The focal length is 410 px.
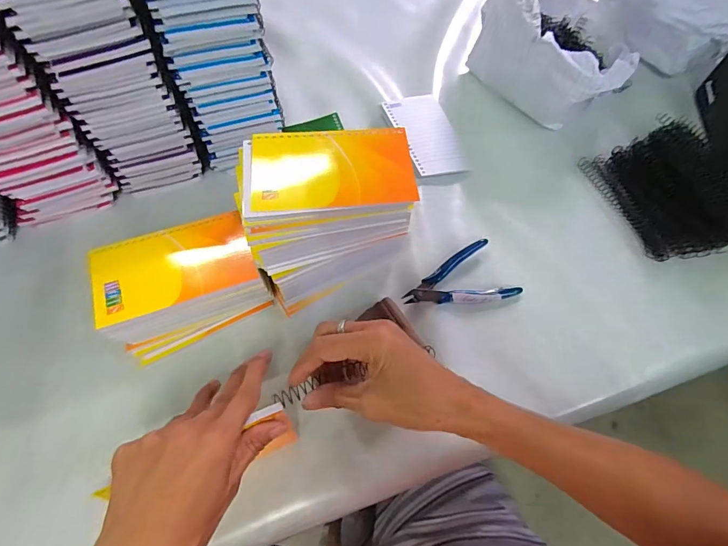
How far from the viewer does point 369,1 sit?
69.1 cm

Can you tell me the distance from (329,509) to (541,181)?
1.470 feet

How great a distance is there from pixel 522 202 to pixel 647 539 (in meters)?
0.36

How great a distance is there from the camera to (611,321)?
1.431 feet

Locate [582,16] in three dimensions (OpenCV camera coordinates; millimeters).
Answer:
(344, -403, 636)

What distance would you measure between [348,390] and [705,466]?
1.35m

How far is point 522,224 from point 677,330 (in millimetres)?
193

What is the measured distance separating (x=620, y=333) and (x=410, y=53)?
1.665 feet

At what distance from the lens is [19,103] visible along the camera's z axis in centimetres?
35.1

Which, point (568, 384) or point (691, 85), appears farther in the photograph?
point (691, 85)

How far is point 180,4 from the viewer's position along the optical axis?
1.143ft

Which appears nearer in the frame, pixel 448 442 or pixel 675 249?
pixel 448 442

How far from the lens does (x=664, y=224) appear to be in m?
0.46

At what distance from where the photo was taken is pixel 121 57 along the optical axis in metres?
0.36

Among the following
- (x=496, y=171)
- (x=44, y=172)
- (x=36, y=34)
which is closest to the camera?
(x=36, y=34)

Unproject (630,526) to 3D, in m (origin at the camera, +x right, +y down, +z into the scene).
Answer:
(0.176, 0.167, 0.273)

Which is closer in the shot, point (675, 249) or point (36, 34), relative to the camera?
point (36, 34)

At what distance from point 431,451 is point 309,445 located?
109mm

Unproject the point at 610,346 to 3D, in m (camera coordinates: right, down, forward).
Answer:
(0.252, 0.074, 0.418)

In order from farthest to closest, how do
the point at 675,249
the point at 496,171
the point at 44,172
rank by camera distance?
the point at 496,171 → the point at 675,249 → the point at 44,172

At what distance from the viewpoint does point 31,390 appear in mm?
400

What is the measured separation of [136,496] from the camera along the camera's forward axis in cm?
24.4

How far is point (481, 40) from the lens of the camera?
0.58 meters
